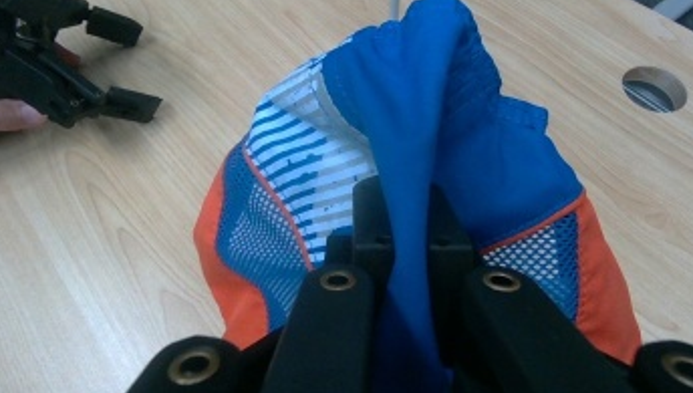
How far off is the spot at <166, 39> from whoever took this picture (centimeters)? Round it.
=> 40 cm
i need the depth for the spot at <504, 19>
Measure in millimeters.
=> 397 mm
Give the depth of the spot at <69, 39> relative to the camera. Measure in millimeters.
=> 400 mm
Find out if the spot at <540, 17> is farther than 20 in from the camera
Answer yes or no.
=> no
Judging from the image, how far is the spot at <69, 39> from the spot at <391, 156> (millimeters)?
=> 425 mm
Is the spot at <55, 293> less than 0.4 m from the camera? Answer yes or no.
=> yes
